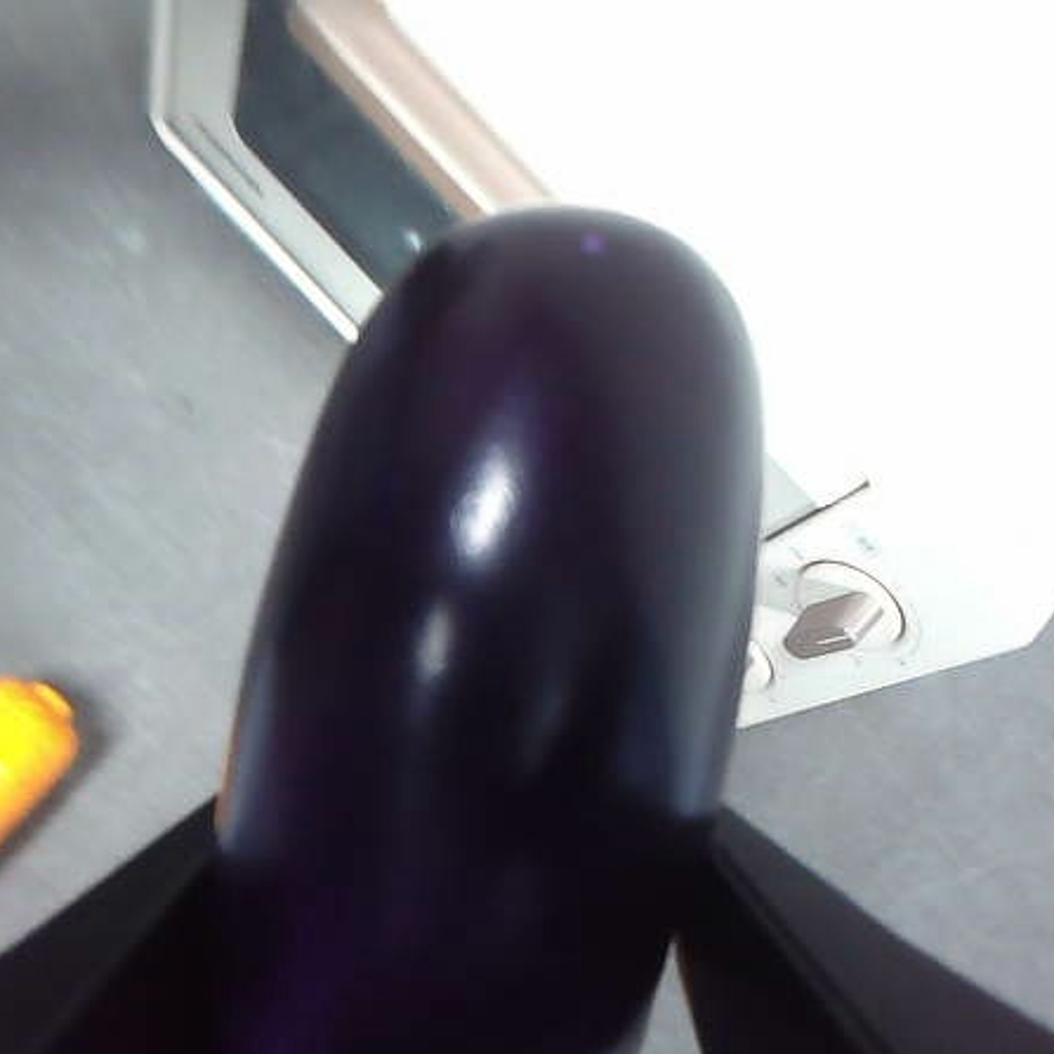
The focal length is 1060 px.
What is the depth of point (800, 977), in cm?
8.0
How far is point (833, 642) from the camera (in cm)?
34.0
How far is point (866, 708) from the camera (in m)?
0.518
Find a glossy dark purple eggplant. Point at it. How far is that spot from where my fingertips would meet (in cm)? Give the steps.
Where the fingertips would meet: at (456, 818), depth ≈ 12.3 cm
Glossy dark purple eggplant: at (489, 696), depth ≈ 7.6 cm
Forward = object depth - fingertip depth = 7.6 - 12.3 = -4.7 cm
Right of the fingertips ≈ 0.2 cm
Down from the fingertips ≈ -2.0 cm
Straight-line distance = sqrt(forward^2 + right^2 + down^2) = sqrt((-4.7)^2 + 0.2^2 + (-2.0)^2) = 5.1 cm
